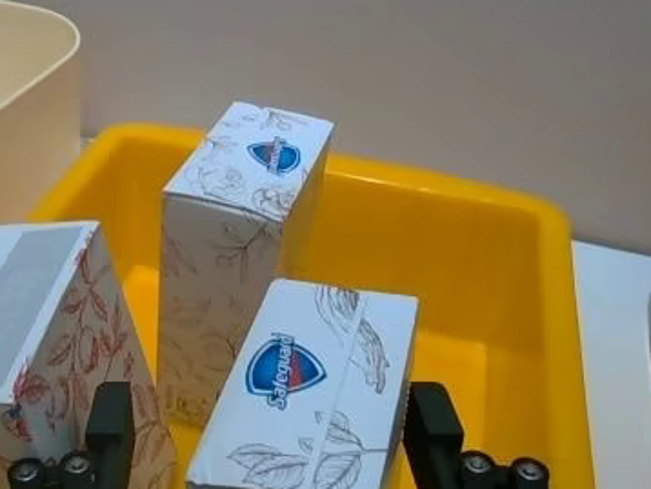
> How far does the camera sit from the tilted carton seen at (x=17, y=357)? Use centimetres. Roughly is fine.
14 centimetres
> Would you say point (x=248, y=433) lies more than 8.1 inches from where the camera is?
no
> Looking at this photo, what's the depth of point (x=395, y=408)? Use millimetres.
155 millimetres
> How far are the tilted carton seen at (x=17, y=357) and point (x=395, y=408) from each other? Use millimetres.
80 millimetres
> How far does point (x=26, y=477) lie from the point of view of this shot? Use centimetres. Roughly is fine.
14 centimetres
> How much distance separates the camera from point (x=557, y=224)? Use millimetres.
261 millimetres
